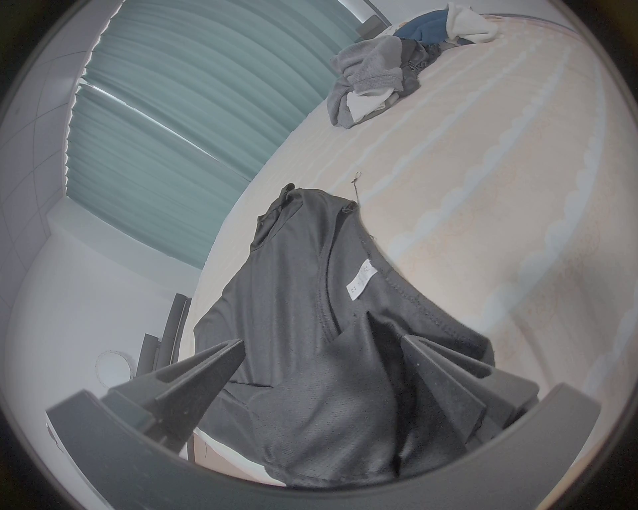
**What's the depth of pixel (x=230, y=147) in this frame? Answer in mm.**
1285 millimeters.

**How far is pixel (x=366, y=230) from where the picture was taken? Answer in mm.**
162 millimeters.

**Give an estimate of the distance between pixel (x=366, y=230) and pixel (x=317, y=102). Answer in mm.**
1562 millimeters.

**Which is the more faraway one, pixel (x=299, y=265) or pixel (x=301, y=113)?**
Pixel (x=301, y=113).

